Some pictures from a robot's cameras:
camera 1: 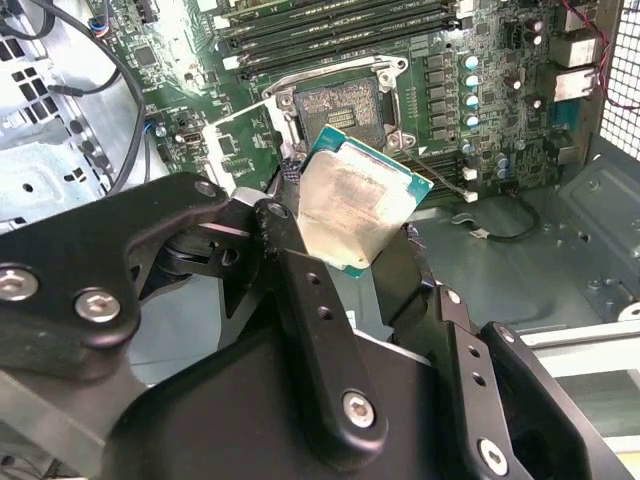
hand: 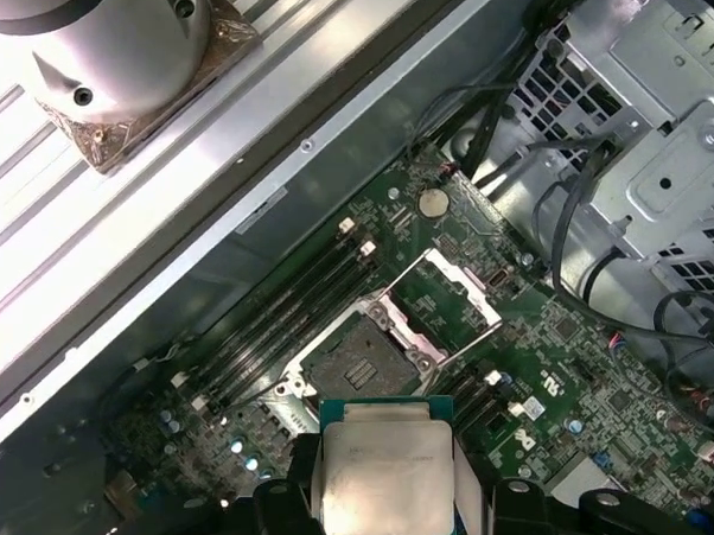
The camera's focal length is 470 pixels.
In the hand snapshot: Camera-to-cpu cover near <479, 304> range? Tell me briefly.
Approximately 27.1 cm.
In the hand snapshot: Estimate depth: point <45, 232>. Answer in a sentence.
I'd say 35.6 cm.
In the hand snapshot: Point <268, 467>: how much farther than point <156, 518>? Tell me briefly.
Around 21.0 cm, I think.
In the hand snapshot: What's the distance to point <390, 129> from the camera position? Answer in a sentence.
Point <390, 129> sits about 25.3 cm away.
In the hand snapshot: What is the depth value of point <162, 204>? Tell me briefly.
Somewhere near 35.3 cm.
